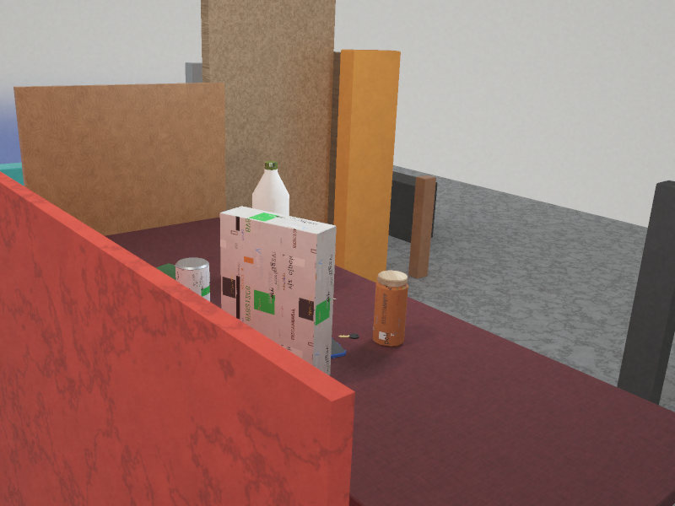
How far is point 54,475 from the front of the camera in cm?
100.4

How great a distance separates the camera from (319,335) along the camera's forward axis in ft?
3.90

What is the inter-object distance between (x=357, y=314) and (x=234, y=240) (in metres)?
0.43

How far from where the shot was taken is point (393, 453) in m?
1.04

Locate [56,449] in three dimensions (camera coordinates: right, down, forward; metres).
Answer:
(-0.401, 0.280, 0.966)

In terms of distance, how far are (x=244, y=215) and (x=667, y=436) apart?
807 mm

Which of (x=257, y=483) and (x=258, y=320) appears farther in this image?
(x=258, y=320)

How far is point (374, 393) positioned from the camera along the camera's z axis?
47.66 inches

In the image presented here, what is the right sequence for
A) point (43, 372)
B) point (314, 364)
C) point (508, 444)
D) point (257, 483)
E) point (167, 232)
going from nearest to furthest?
point (257, 483), point (43, 372), point (508, 444), point (314, 364), point (167, 232)

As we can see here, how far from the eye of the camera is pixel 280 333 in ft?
3.97

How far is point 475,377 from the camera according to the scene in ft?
4.21

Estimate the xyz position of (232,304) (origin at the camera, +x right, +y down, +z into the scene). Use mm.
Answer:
(-195, 96, 1255)

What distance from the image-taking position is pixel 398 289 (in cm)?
134.5

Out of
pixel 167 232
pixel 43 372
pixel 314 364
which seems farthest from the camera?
pixel 167 232

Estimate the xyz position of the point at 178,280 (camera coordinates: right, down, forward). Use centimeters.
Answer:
(-35.1, 6.0, 149.0)

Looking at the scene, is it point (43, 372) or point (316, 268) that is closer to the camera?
point (43, 372)

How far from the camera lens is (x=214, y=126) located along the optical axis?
216.4cm

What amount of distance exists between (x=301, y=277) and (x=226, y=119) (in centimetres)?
152.6

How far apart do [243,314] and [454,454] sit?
0.45m

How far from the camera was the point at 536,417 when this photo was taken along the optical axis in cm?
115.5

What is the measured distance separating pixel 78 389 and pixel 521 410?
2.401 feet

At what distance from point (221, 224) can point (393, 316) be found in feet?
1.30
